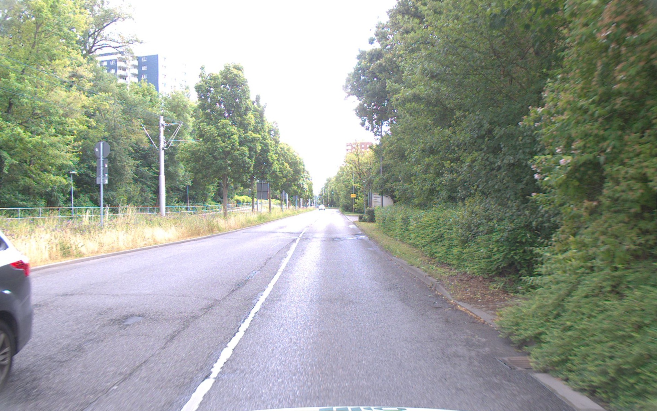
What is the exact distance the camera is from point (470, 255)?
11.2 meters

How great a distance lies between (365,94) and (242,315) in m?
22.0

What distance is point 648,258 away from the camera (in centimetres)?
554

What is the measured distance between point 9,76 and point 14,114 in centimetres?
261

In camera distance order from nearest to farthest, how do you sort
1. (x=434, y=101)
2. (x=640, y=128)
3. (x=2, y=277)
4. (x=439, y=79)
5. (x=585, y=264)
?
(x=2, y=277) → (x=640, y=128) → (x=585, y=264) → (x=439, y=79) → (x=434, y=101)

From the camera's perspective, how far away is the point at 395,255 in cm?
1632

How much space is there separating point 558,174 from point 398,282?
570 cm

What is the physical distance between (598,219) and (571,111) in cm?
117

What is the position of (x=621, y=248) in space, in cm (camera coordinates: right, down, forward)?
(285, 43, 548)

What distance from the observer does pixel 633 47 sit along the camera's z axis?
16.4 feet

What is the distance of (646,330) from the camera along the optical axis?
177 inches

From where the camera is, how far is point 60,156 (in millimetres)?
38758

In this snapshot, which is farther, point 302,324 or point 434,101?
point 434,101

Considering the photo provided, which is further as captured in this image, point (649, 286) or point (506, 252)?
point (506, 252)

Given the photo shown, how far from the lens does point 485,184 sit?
12285 millimetres

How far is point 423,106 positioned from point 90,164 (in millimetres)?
42770

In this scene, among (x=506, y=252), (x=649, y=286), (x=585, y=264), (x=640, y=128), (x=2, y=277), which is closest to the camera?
(x=2, y=277)

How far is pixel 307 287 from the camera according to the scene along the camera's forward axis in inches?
416

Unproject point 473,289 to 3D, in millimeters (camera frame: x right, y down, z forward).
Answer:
(2408, 1443, 9559)

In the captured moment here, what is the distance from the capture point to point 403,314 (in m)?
7.98

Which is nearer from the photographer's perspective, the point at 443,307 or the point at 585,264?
the point at 585,264

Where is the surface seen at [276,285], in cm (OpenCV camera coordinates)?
(-111, 153, 1071)

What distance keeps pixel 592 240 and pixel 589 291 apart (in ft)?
2.79
